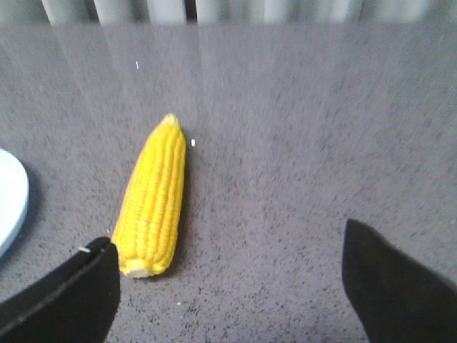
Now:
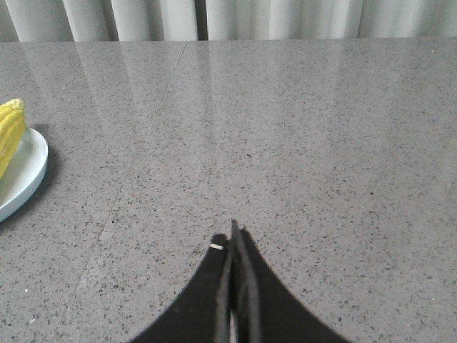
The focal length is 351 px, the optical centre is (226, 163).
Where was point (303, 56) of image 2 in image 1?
[301, 44]
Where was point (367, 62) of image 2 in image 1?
[370, 53]
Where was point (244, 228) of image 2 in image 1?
hidden
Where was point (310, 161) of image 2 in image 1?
[309, 189]
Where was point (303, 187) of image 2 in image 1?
[302, 223]
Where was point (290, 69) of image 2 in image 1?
[287, 63]
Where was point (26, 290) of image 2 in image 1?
out of view
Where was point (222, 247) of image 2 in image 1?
on the gripper
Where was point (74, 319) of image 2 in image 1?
out of view
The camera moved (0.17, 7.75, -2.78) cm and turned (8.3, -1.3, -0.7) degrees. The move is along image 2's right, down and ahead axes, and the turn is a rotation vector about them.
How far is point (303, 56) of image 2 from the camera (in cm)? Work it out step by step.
In image 1: (301, 44)
Lens distortion: small
With the camera's turn undone = (301, 44) rotated by (-8.3, 1.3, 0.7) degrees = (308, 99)
Shift in y = 99 - 56 = 43 px
Pixels from centre = 99 - 163 = -64 px
Depth = (focal length × move down - pixels from centre × move ahead) / shift = (351 × 7.75 - (-64) × (-2.78)) / 43 = (2720.25 - 177.92) / 43 = 2542.33 / 43 = 59.1 cm
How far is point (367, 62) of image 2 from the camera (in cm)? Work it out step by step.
In image 1: (370, 53)
Lens distortion: small
With the camera's turn undone = (370, 53) rotated by (-8.3, 1.3, 0.7) degrees = (375, 108)
Shift in y = 108 - 62 = 46 px
Pixels from centre = 108 - 163 = -55 px
Depth = (focal length × move down - pixels from centre × move ahead) / shift = (351 × 7.75 - (-55) × (-2.78)) / 46 = (2720.25 - 152.9) / 46 = 2567.35 / 46 = 55.8 cm
